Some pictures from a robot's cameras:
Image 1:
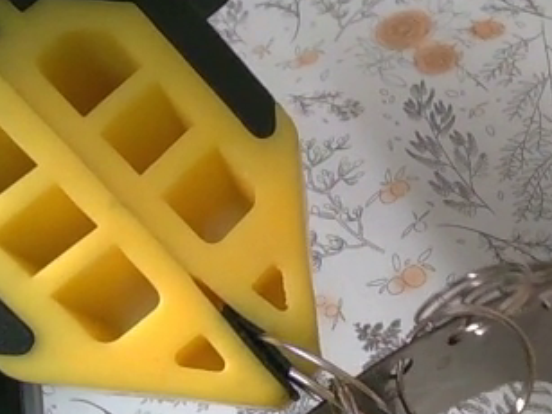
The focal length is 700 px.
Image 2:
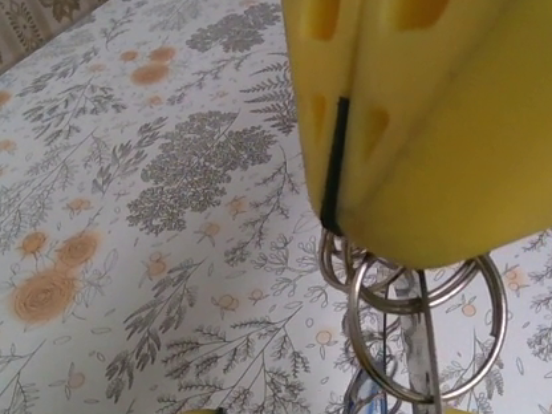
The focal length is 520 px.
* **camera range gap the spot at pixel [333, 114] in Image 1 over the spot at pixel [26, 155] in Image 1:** 332 millimeters
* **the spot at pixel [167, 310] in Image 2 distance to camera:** 335 millimeters
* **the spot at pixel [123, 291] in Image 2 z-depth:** 352 millimeters
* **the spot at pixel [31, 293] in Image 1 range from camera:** 94 millimeters
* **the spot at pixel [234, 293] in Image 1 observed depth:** 98 millimeters
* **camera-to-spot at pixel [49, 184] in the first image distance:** 95 millimeters
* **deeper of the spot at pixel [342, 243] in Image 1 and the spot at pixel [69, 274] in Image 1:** the spot at pixel [342, 243] in Image 1
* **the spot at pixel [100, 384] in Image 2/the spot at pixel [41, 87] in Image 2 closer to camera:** the spot at pixel [100, 384] in Image 2
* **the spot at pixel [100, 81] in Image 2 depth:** 562 millimeters
